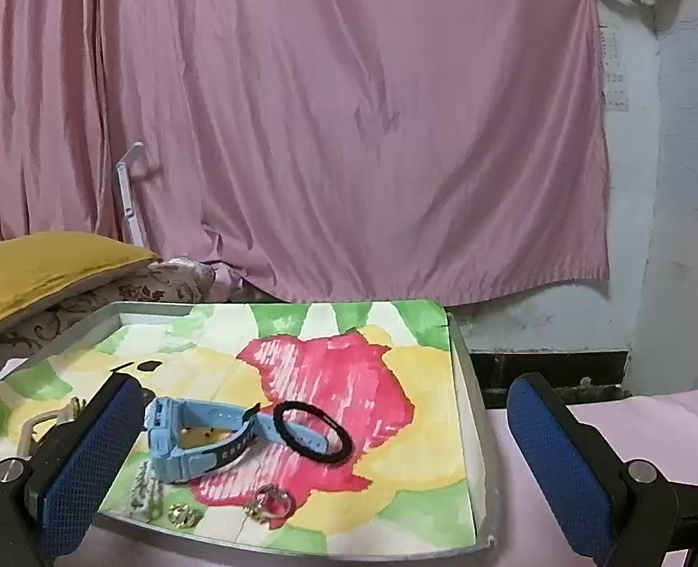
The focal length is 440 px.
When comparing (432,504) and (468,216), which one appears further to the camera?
(468,216)

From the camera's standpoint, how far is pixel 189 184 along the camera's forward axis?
4.463 ft

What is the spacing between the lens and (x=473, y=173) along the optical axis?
1.198m

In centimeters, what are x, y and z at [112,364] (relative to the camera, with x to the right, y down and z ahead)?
(-21.6, 7.8, 35.6)

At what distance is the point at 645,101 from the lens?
3.434ft

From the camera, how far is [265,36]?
1.158m

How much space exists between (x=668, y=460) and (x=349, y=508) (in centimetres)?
21.3

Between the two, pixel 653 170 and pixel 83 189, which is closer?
pixel 653 170

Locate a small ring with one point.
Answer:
(273, 502)

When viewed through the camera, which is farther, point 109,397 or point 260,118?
point 260,118

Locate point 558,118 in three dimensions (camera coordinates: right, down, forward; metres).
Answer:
(0.613, -0.464, 1.091)

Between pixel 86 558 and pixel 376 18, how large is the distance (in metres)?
1.308

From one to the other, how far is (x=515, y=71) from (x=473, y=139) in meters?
0.239

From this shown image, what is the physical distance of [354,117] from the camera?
1.224 metres

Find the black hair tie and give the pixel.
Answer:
[315, 430]

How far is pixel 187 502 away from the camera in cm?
21.6

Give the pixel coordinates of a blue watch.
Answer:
(190, 439)

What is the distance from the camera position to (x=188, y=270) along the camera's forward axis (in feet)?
3.510

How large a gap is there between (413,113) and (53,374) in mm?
1130

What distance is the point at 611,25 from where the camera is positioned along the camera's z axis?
98.5 centimetres
